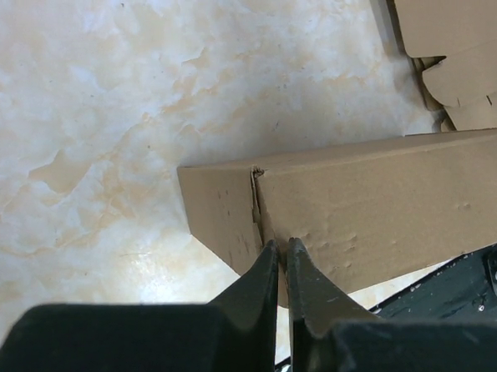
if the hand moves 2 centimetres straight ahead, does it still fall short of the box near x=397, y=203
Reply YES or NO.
YES.
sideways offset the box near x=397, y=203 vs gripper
Right 2.2 inches.
